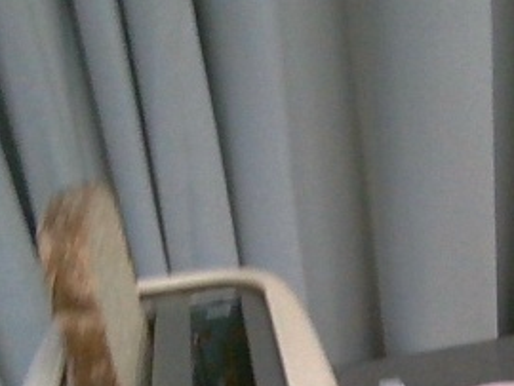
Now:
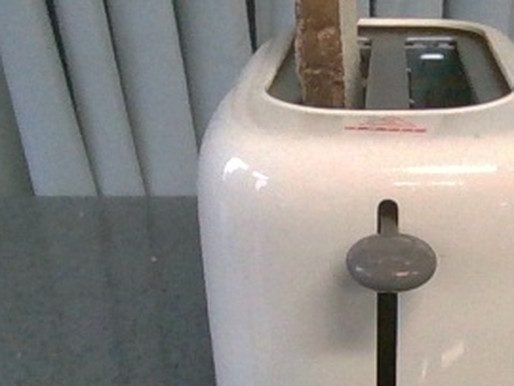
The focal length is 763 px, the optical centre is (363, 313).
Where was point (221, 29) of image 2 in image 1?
[5, 264]
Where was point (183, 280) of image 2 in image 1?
out of view
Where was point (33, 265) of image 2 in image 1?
out of view
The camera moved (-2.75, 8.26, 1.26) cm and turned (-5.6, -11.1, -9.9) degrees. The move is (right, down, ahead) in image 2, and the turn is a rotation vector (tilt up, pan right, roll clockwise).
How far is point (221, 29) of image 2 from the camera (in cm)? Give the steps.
Same point in image 1: (5, 264)
Lens distortion: small
Corrected for the turn = (5, 264) rotated by (5.6, 11.1, 9.9) degrees = (187, 149)
Parallax in y = 149 - 29 = 120 px
Pixels from centre = 149 - 313 = -164 px
Depth = (focal length × move down - pixels from centre × move ahead) / parallax = (763 × 8.26 - (-164) × 1.26) / 120 = (6302.38 - (-206.64)) / 120 = 6509.02 / 120 = 54.2 cm
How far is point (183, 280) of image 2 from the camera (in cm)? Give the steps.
Same point in image 1: out of view, so can't triangulate
Estimated depth ≈ 48.8 cm
